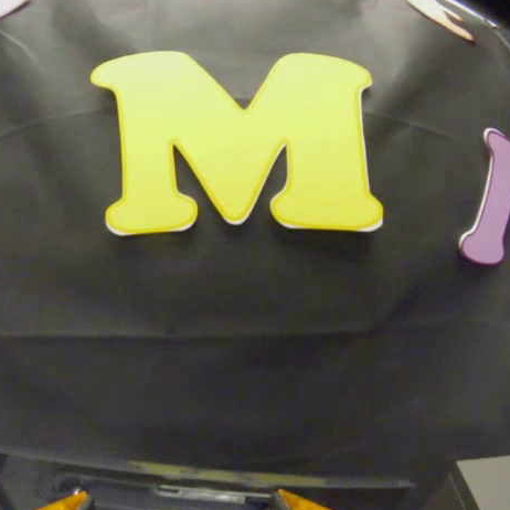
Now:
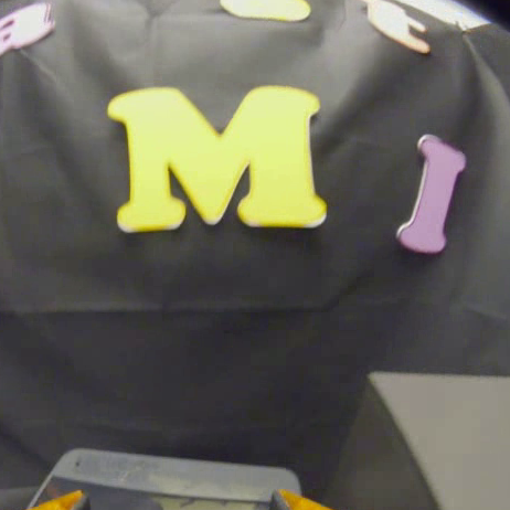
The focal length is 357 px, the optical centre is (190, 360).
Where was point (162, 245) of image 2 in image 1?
[166, 254]
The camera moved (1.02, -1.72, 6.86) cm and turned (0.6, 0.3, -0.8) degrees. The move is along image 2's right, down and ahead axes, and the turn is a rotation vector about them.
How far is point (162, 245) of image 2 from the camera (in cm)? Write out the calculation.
In image 1: (166, 254)
Lens distortion: too large to triangulate
Depth by eye ≈ 36.5 cm
